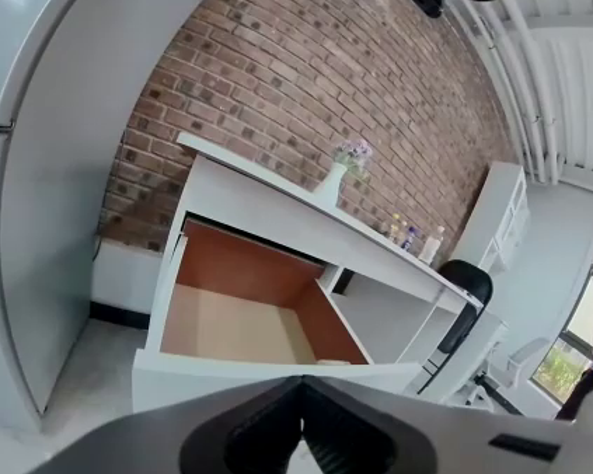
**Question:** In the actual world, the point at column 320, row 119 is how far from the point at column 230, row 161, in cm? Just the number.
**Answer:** 78.3

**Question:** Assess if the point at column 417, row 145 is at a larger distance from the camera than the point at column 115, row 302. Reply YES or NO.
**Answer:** YES

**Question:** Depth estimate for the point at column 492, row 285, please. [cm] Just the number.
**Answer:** 109.6

